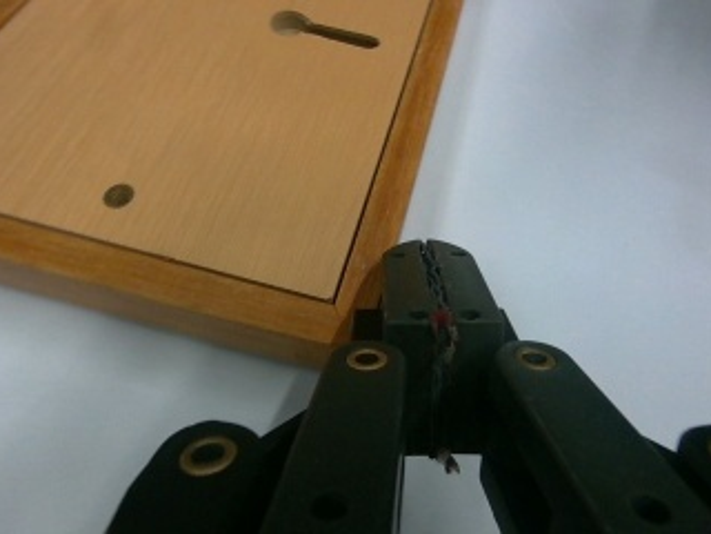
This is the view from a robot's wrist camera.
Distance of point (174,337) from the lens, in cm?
approximately 10.2cm

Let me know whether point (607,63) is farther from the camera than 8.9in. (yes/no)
no

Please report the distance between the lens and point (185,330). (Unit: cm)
approximately 10.2cm

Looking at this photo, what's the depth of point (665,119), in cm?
approximately 15.4cm

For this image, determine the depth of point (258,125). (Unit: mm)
approximately 123mm

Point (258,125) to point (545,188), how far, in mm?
approximately 82mm

